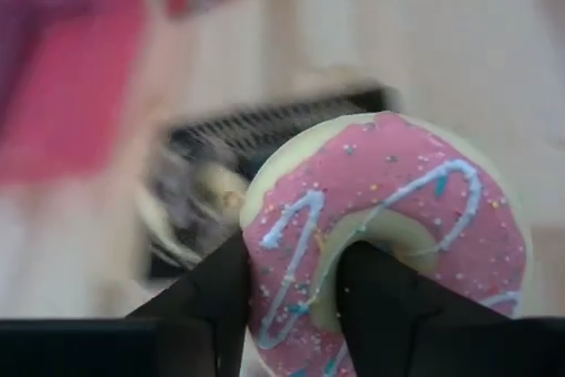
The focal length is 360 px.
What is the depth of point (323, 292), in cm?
8.7
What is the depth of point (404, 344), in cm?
6.2
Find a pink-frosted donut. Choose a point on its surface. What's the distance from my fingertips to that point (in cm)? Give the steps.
Where the fingertips would meet: at (293, 244), depth ≈ 11.0 cm
Pink-frosted donut: at (376, 177), depth ≈ 8.3 cm
Ahead = object depth - fingertip depth = 8.3 - 11.0 = -2.7 cm
Right of the fingertips ≈ 1.7 cm
Down from the fingertips ≈ -2.0 cm
Distance = √(ahead² + right² + down²) = √((-2.7)² + 1.7² + (-2.0)²) = 3.8 cm
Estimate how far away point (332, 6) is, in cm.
33.0
